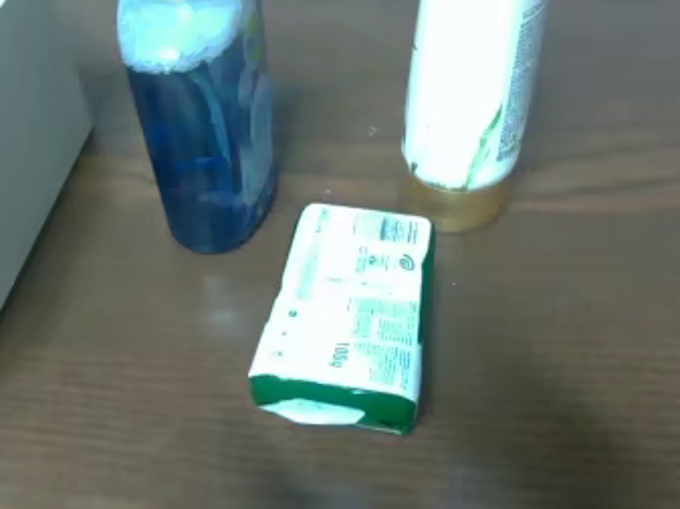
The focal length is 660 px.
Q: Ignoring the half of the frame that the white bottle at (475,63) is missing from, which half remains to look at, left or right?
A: right
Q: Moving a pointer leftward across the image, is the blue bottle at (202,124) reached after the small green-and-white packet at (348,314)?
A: yes
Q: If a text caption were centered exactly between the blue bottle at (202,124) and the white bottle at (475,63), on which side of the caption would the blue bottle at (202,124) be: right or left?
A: left
